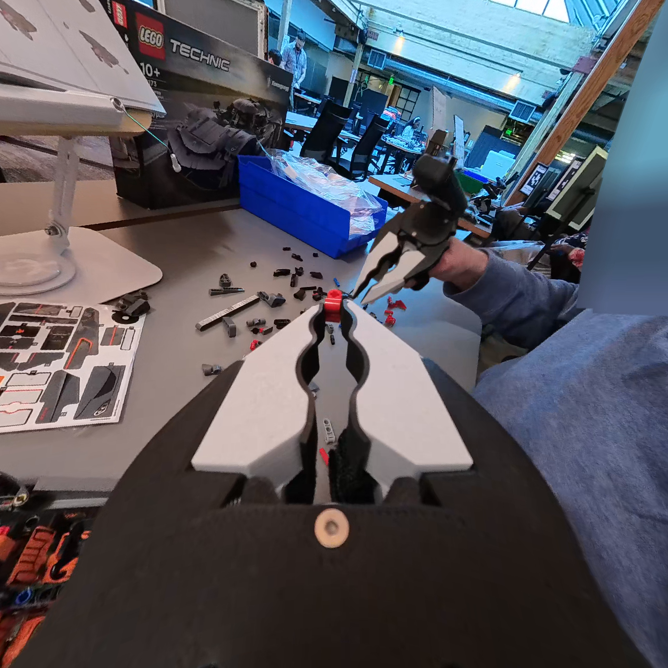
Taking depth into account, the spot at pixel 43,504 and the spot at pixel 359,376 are 8.9 in apart.
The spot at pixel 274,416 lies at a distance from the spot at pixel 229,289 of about 14.0 in.
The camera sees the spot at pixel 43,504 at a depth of 6.9 in.
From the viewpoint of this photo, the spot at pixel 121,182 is 19.3 in away.
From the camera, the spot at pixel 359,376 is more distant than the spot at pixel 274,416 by 0.9 in.
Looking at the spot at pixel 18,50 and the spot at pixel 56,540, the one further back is the spot at pixel 18,50.
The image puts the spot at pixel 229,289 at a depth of 15.5 in.
